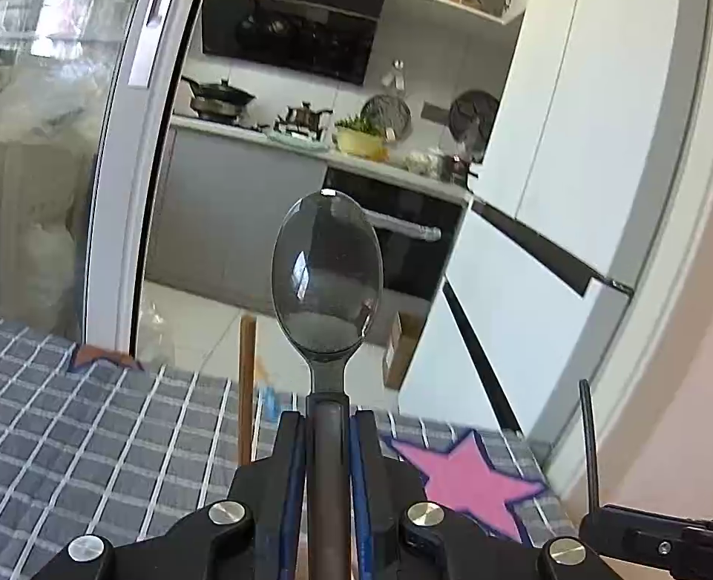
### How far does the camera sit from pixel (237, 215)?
191 centimetres.

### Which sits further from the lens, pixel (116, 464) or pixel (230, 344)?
Pixel (230, 344).

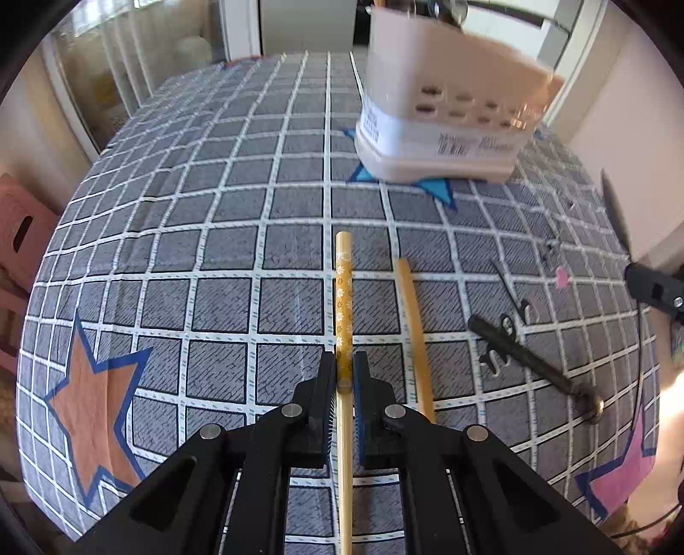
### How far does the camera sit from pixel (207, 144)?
21 centimetres.

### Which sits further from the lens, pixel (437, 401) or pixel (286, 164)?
Pixel (286, 164).

